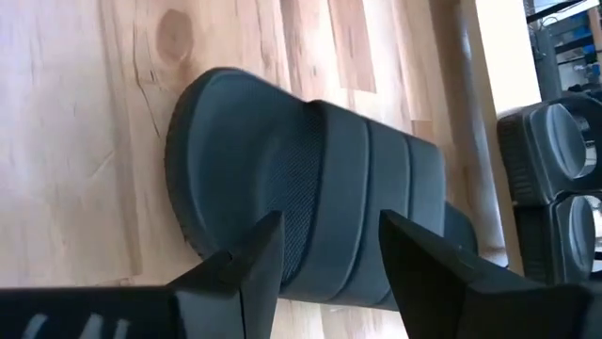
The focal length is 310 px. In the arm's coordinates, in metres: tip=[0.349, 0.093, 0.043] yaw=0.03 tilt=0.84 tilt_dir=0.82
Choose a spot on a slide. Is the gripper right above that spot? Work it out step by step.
Slide: pixel (320, 221)
Going straight down, the gripper lands at: (309, 222)
Error right in the picture ≈ 0.005 m
Error up in the picture ≈ 0.000 m
Picture right, in the arm's axes = (cos(yaw), sin(yaw)) = (cos(0.03), sin(0.03)) = (1.000, 0.030)
Picture up, in the arm's axes = (-sin(yaw), cos(yaw)) = (-0.030, 1.000)
Move = error right × picture right + error up × picture up = 0.005 × (1.000, 0.030) + 0.000 × (-0.030, 1.000) = (0.005, 0.000) m
Target = tip + move = (0.349, 0.093) + (0.005, 0.000) = (0.354, 0.093) m
Length of the move = √(0.005² + 0.000²) = 0.005 m
Lined up (within 0.02 m)? 0.005 < 0.02, so yes
